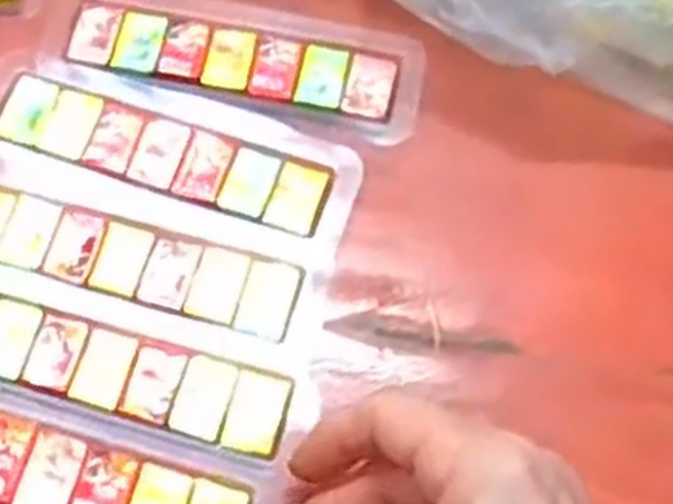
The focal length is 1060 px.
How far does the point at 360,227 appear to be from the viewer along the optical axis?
1.224 ft

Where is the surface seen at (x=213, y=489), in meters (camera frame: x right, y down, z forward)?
(-0.037, 0.072, 0.317)

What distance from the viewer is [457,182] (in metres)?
0.38

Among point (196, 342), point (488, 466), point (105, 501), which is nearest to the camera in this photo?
point (488, 466)

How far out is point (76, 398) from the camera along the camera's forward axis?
1.085ft

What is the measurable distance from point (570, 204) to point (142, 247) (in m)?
0.15

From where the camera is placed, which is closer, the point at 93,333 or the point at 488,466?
the point at 488,466

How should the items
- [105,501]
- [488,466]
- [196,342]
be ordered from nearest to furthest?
1. [488,466]
2. [105,501]
3. [196,342]

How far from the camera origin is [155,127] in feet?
1.23

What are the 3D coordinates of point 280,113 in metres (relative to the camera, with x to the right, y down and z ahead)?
(-0.021, -0.050, 0.383)

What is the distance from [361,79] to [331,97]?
1.3 cm

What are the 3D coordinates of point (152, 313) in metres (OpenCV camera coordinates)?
(-0.061, 0.020, 0.348)

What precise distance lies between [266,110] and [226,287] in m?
0.07

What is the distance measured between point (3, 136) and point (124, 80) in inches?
1.89

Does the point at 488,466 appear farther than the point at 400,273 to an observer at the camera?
No

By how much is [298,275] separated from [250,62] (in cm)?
8.5

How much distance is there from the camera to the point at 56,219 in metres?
0.36

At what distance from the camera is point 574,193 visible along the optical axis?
38.4 cm

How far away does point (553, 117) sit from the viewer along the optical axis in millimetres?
392

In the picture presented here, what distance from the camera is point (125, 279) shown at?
0.35m

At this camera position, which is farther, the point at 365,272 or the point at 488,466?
the point at 365,272

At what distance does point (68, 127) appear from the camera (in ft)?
1.22

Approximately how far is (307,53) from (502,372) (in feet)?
0.44
